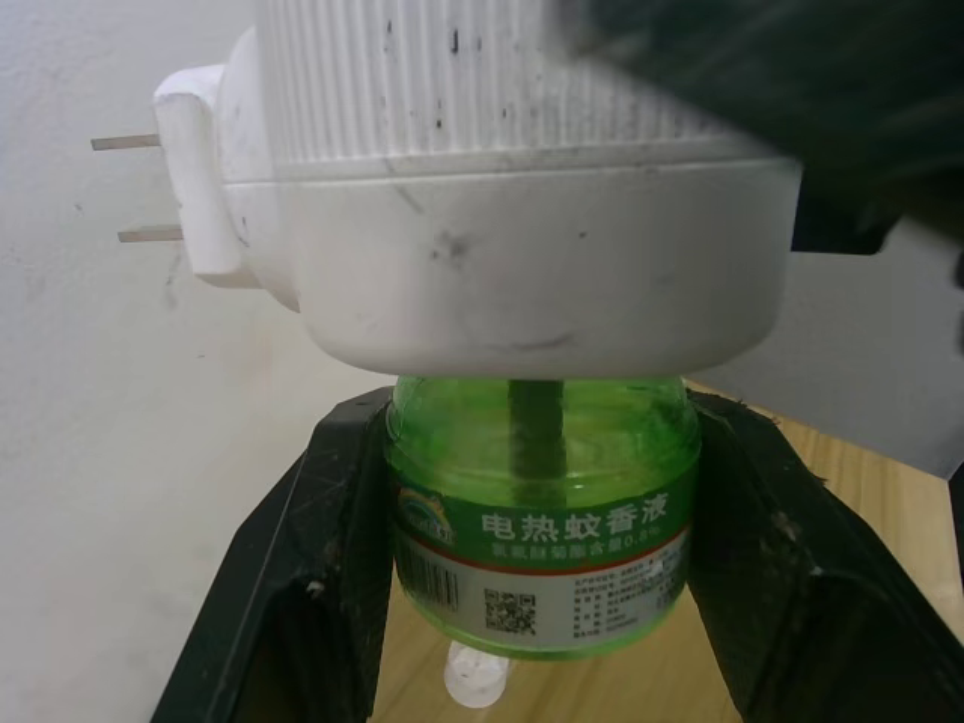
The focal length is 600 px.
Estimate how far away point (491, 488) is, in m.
0.06
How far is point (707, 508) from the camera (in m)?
0.07
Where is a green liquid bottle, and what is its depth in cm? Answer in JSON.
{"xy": [541, 514], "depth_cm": 6.3}
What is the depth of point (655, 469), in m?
0.07
